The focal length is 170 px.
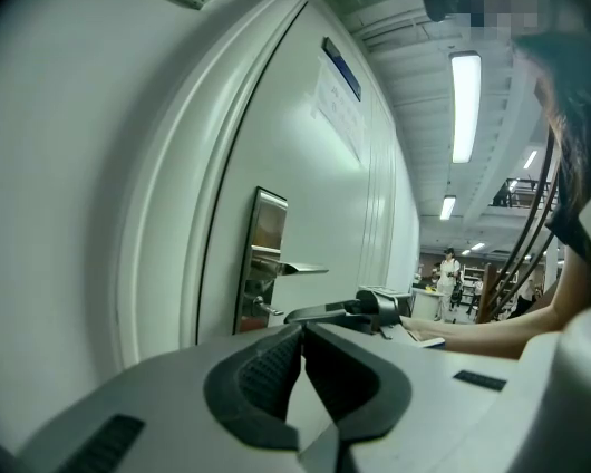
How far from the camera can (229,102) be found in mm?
222

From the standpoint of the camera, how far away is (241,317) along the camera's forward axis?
10.27 inches

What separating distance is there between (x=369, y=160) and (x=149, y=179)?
2.548ft

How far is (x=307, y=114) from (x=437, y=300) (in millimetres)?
3060

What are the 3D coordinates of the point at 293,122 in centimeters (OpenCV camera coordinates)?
(-0.5, -25.7, 33.9)

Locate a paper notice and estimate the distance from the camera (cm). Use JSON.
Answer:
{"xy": [336, 97], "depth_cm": 46.6}

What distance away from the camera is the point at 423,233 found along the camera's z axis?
134.84 inches

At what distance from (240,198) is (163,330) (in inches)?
8.80

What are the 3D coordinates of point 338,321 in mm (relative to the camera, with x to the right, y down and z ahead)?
(52, 105, 188)

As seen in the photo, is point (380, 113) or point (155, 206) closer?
point (155, 206)

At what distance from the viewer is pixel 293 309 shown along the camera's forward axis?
370mm

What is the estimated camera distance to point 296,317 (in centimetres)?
20.1

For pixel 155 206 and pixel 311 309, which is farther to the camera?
pixel 311 309

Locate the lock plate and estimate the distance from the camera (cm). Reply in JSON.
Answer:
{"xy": [265, 260], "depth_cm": 29.5}

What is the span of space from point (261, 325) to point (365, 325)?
0.19 meters

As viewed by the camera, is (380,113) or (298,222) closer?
(298,222)

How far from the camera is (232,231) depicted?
0.845 feet

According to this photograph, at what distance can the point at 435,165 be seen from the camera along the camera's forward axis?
188.2 centimetres

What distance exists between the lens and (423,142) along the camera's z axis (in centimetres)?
158.6
